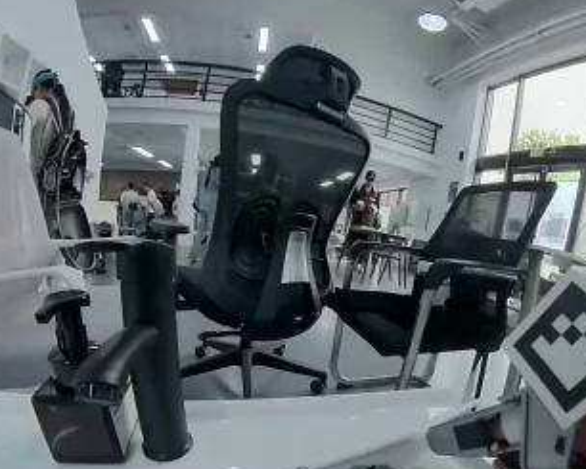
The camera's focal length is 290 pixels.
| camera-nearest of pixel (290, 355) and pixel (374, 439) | pixel (374, 439) |
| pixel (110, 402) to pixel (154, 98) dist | 618.8 centimetres |
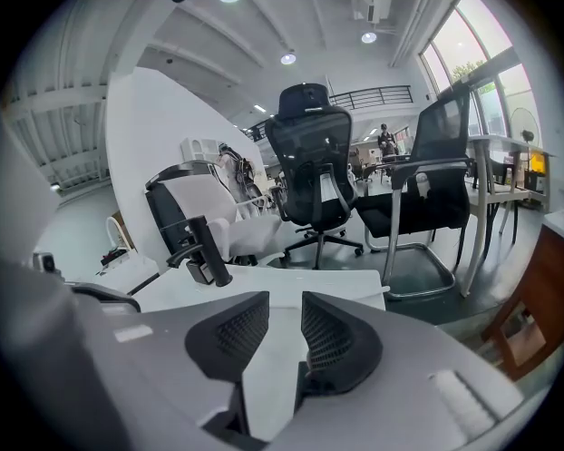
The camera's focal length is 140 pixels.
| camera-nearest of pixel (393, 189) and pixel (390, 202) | pixel (393, 189) |
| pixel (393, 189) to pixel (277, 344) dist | 50.9 centimetres |
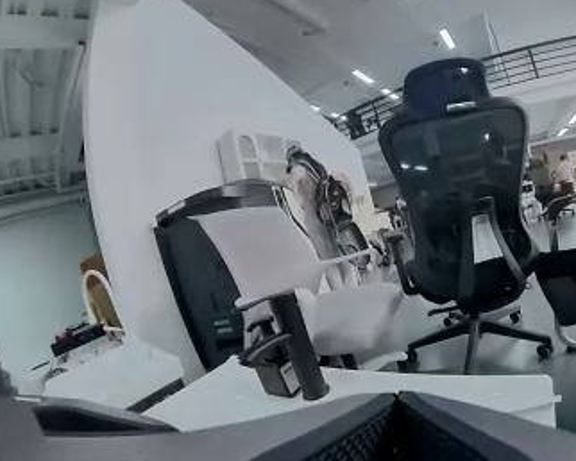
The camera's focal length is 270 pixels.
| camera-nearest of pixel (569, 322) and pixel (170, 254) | pixel (569, 322) |
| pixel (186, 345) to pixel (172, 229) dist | 57.6 centimetres |
